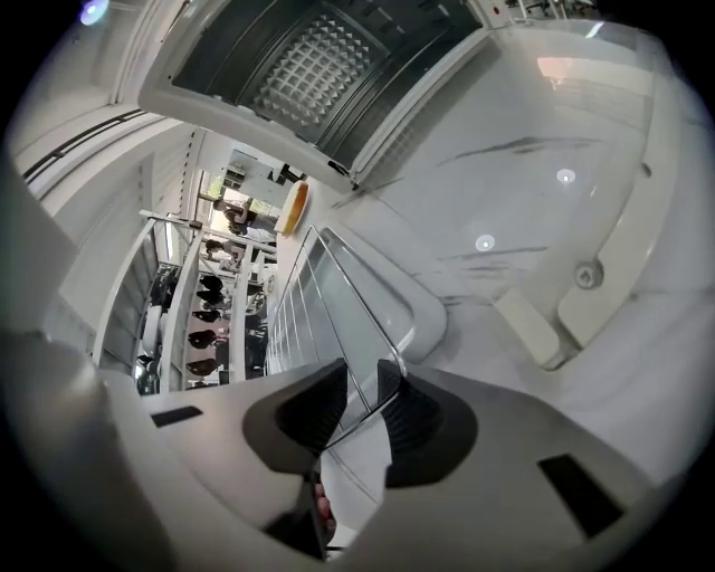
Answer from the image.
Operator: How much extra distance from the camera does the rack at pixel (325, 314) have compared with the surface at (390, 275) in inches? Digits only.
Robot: 3.3
